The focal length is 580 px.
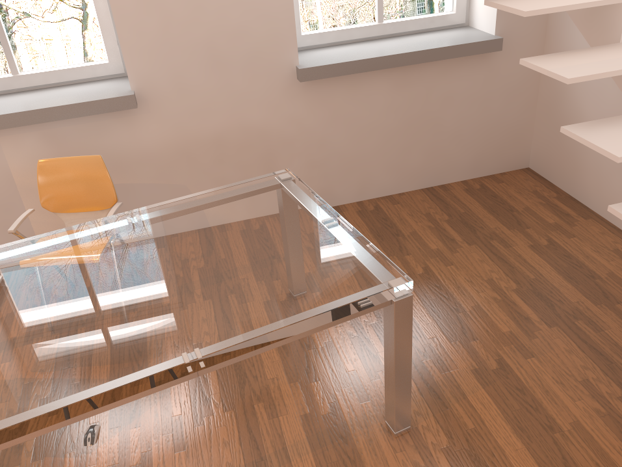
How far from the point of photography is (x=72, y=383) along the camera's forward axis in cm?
167

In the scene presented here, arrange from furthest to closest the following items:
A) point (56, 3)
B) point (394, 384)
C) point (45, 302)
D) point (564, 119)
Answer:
point (56, 3) → point (564, 119) → point (394, 384) → point (45, 302)

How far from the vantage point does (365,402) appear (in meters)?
2.49

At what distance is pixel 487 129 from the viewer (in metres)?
4.05

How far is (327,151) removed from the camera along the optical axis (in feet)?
12.5

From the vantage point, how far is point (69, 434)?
2466 millimetres

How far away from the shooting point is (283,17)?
3.32m

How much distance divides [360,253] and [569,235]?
192 centimetres

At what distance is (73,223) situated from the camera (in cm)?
307

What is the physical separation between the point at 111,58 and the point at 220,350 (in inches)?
95.9

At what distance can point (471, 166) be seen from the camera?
417cm

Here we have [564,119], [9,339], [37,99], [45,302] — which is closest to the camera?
[9,339]

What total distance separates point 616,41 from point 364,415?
185 cm

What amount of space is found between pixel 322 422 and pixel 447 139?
2327mm

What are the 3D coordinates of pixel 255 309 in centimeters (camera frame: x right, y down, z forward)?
(-18, 25, 190)

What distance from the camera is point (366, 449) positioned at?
7.50 ft

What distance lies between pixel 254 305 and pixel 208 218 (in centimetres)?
66

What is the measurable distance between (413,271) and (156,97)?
179 centimetres

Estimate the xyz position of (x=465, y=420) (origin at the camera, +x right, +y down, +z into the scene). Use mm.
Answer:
(634, 769, 2367)

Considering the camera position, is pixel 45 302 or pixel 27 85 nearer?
pixel 45 302

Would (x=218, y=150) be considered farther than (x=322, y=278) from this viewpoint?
Yes

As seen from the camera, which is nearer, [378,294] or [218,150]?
[378,294]

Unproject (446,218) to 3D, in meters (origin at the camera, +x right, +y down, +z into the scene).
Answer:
(0.89, -0.10, 3.77)
